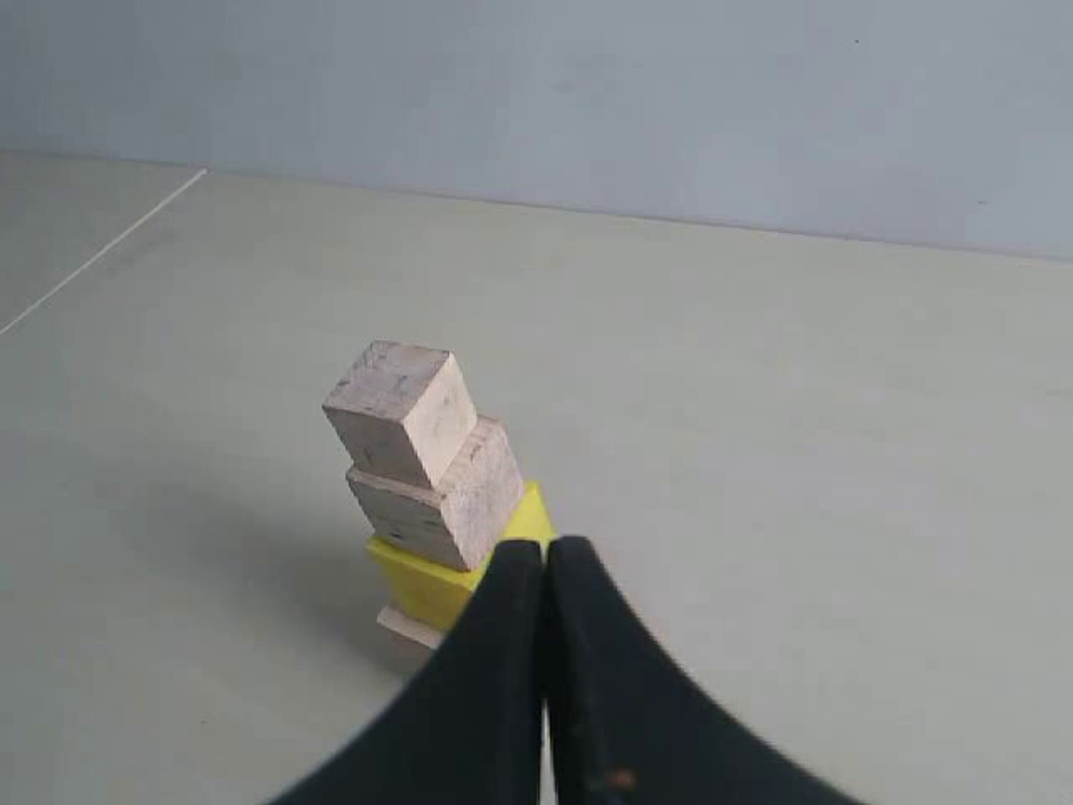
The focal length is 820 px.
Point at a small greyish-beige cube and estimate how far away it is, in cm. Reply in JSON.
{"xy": [399, 411], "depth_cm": 31.0}
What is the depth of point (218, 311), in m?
0.787
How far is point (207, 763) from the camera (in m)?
0.467
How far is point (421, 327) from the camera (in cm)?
70.8
